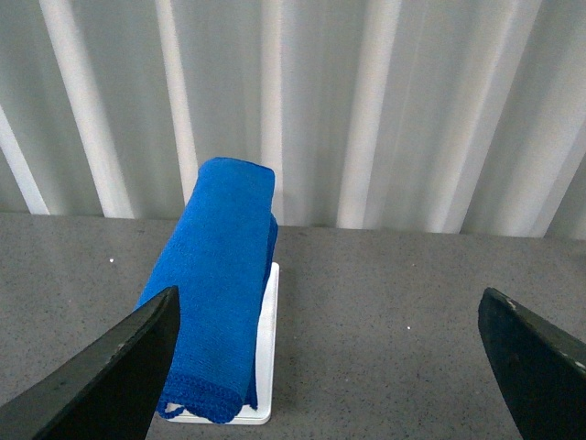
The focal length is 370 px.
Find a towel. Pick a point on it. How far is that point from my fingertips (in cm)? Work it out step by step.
Where the fingertips would meet: pixel (324, 302), depth ≈ 10.2 cm
Towel: pixel (216, 256), depth ≈ 32.8 cm
Forward = object depth - fingertip depth = 32.8 - 10.2 = 22.6 cm
Right of the fingertips ≈ -7.7 cm
Down from the fingertips ≈ 0.6 cm
Distance = √(forward² + right² + down²) = √(22.6² + (-7.7)² + 0.6²) = 23.9 cm
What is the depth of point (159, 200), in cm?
70.4
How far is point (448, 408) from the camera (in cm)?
38.0
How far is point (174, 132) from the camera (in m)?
0.597
